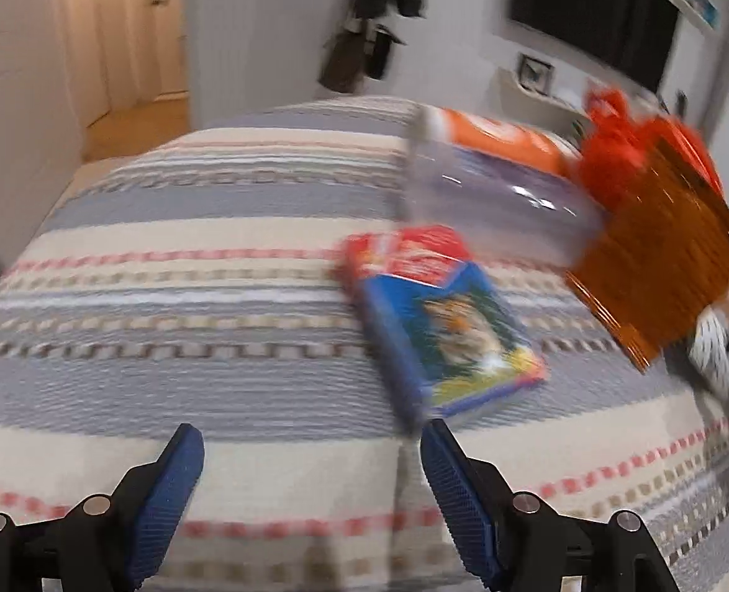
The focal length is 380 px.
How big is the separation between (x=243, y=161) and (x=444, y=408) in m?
0.21

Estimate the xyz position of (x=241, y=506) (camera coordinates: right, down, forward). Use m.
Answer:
(-0.038, 0.068, 0.106)

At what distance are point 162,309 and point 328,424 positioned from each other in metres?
0.09

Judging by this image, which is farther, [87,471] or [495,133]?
[495,133]

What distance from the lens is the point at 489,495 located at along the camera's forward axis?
0.253 ft

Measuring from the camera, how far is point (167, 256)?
0.581ft

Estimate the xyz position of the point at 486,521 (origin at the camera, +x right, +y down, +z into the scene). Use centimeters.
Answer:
(2.9, 4.8, 7.0)

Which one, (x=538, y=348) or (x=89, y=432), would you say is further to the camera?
(x=538, y=348)

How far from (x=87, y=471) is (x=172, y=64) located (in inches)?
133.28

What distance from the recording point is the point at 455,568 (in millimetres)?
105

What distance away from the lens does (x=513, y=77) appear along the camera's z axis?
4.972 feet

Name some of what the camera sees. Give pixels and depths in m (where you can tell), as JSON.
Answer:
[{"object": "clear plastic container", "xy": [487, 206]}, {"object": "orange plastic bag", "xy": [618, 144]}, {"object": "striped round table", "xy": [189, 318], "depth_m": 0.154}, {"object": "brown wrapper", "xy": [667, 269]}, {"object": "orange tube", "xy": [493, 138], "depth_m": 0.225}]

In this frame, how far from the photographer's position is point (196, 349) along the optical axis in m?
0.14

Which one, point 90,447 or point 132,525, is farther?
point 90,447

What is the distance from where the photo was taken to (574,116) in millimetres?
1667

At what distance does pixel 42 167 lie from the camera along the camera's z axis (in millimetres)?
1281

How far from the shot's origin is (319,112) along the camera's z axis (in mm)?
337

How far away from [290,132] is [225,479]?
10.59 inches
